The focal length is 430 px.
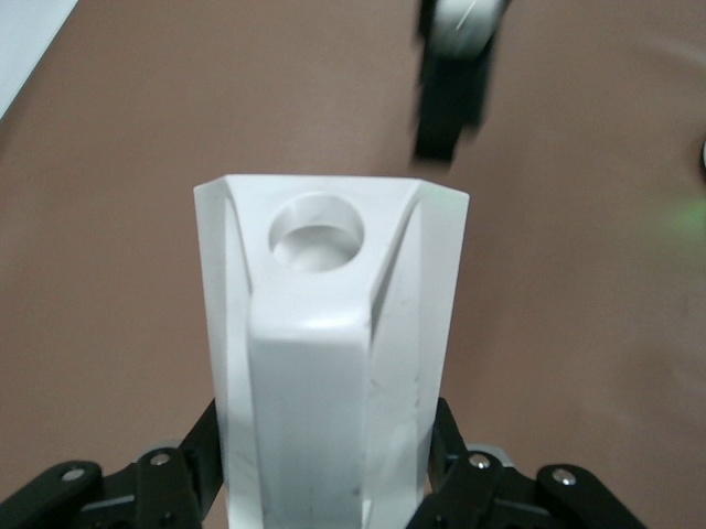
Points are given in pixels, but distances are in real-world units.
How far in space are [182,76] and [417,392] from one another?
0.62 metres

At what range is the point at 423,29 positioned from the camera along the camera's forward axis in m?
0.25

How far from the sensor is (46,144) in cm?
55.7

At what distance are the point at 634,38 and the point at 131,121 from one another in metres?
0.78

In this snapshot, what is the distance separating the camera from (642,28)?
68.6cm

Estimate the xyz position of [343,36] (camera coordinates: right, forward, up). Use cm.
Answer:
(-1.9, 62.9, 34.4)

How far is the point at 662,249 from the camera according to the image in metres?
0.61

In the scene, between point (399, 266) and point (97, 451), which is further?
point (97, 451)

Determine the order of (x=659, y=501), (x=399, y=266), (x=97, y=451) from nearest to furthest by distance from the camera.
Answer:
(x=399, y=266)
(x=97, y=451)
(x=659, y=501)

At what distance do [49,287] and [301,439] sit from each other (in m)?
0.57

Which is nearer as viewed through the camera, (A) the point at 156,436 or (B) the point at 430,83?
(B) the point at 430,83

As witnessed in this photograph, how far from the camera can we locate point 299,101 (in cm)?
60.3

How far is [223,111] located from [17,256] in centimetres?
31.9

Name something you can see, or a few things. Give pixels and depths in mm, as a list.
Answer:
- cup [332,332]: 83 mm

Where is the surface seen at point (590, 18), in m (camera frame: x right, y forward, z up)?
(0.376, 0.680, 0.403)

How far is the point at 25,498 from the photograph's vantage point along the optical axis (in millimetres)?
95

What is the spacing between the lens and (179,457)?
0.370 feet

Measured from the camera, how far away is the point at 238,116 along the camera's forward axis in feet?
1.94
